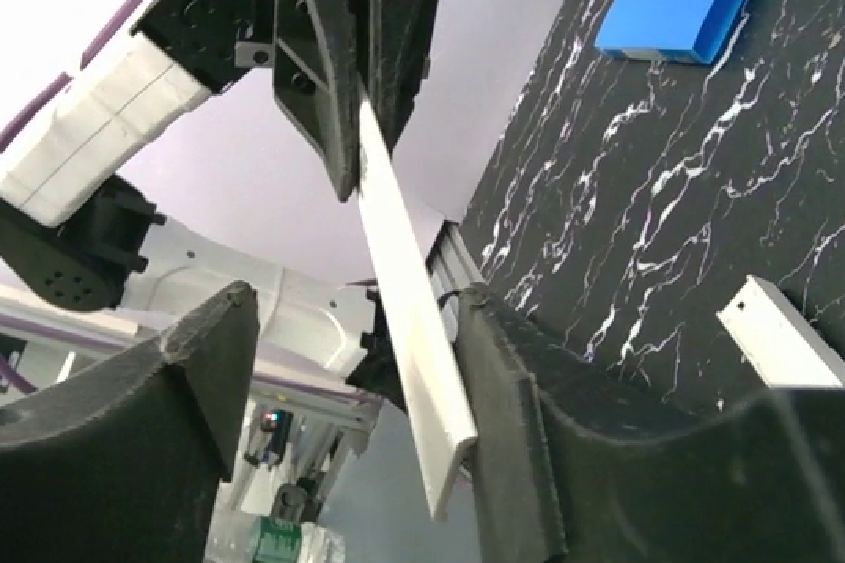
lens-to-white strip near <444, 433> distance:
12.8 centimetres
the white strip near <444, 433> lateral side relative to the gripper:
Right
